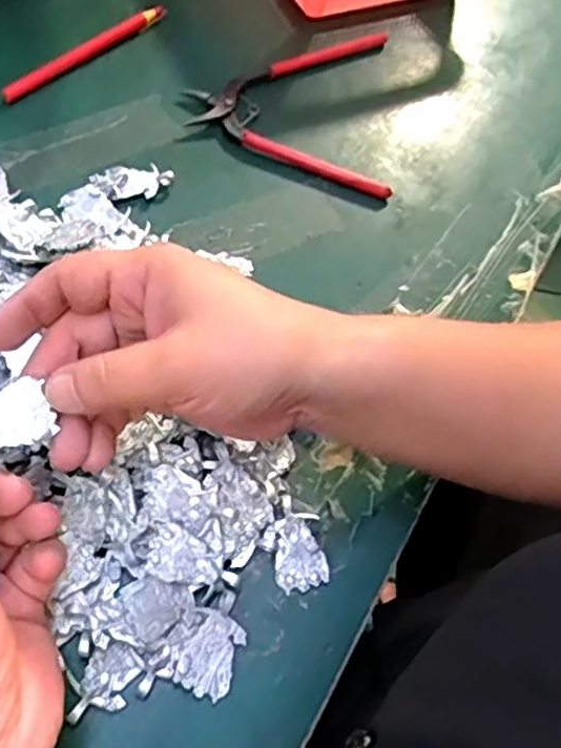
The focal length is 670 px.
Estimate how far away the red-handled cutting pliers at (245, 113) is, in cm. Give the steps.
Edge pixels: (183, 92), (390, 195)
Physical size across the view ≈ 15.8 cm
Apparent size = √((390 − 183)² + (195 − 92)²) = 231 px
Distance = focal length × physical size ÷ apparent size = 670 × 15.8 ÷ 231 = 45.8 cm
